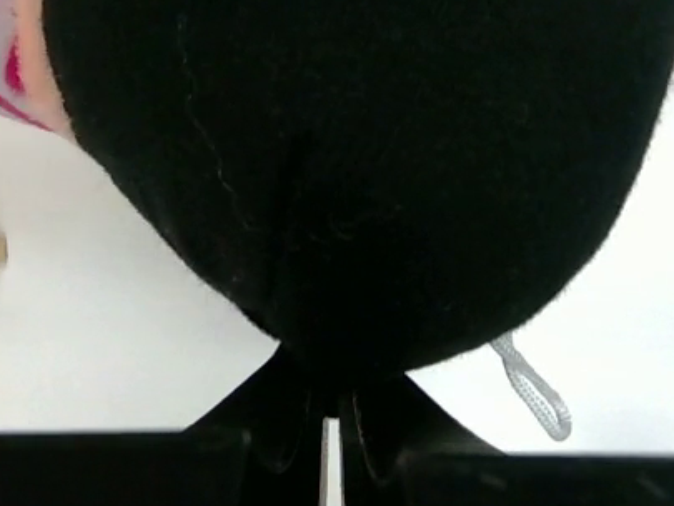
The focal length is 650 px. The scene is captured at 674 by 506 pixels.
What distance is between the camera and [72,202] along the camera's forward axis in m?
0.32

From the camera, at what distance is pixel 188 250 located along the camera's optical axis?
0.08 meters

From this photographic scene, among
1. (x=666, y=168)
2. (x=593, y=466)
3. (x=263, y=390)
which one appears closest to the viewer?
(x=593, y=466)

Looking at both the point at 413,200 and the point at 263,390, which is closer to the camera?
the point at 413,200

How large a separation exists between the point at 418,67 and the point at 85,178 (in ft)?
0.95

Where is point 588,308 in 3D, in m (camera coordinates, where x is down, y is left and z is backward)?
(0.026, -0.118, -0.306)

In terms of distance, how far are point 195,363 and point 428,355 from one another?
10.30 inches

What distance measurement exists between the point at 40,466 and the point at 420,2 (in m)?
0.05

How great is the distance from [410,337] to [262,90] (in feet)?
0.12

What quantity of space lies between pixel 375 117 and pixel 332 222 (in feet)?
0.04

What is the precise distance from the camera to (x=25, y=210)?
0.33 meters

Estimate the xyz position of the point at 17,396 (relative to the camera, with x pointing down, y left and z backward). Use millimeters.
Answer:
(76, 169, -340)

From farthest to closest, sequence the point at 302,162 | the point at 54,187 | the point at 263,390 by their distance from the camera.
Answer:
the point at 54,187, the point at 263,390, the point at 302,162

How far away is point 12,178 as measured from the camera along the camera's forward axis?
325 millimetres

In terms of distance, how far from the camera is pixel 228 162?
7.4cm

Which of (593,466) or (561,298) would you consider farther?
(561,298)

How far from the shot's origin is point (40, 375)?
0.34 meters

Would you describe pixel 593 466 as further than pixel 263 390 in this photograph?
No

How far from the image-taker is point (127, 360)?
1.089 feet

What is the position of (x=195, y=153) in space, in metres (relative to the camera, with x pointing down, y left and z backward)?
(-0.012, 0.016, -0.075)

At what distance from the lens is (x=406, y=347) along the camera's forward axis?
83 millimetres

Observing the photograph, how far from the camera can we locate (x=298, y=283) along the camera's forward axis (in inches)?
3.16

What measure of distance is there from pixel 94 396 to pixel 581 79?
323 millimetres
